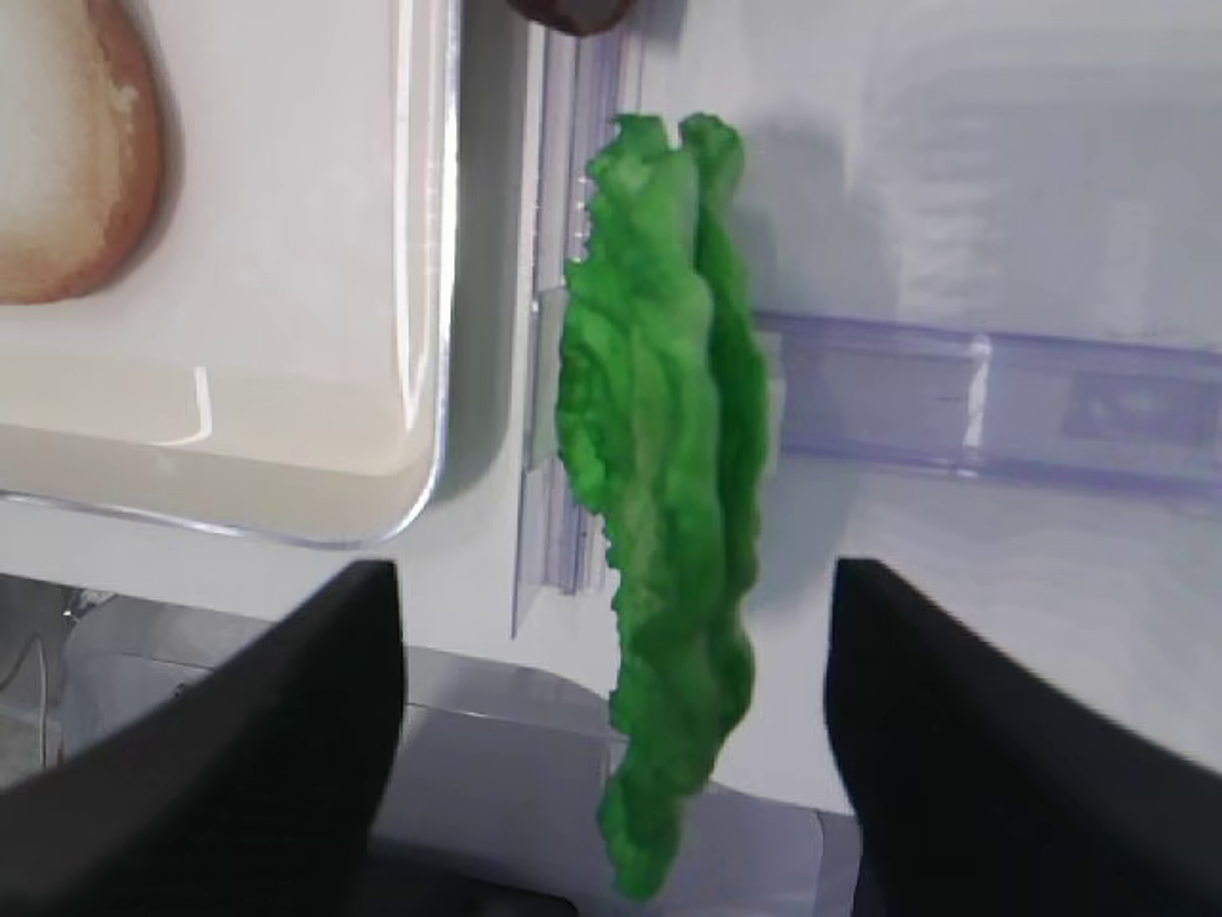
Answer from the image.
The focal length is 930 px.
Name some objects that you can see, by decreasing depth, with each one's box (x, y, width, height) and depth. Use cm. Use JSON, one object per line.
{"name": "clear plastic container", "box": [63, 598, 760, 319], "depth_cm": 53.4}
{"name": "white tray", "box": [0, 0, 458, 546], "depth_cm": 24.1}
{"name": "bread slice", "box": [0, 0, 162, 304], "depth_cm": 21.8}
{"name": "clear plastic container", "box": [519, 0, 703, 615], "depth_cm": 20.3}
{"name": "green lettuce leaf", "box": [556, 117, 212, 783], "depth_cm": 10.5}

